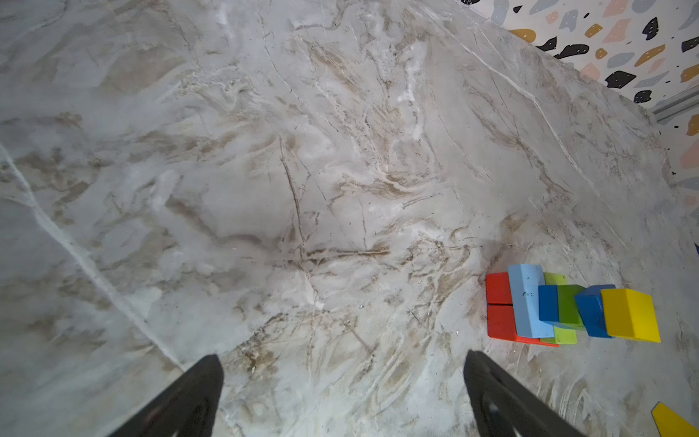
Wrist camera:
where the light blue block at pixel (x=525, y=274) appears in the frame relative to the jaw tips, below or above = above
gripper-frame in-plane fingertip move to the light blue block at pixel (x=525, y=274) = right: 6.7 inches, down: 1.9 inches
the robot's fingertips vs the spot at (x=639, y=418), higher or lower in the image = higher
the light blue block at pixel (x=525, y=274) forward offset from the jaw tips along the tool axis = 4.8 inches
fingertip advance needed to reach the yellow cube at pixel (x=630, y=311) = 2.5 inches
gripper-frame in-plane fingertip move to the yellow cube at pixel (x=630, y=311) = right: 7.7 inches, down: 1.3 inches
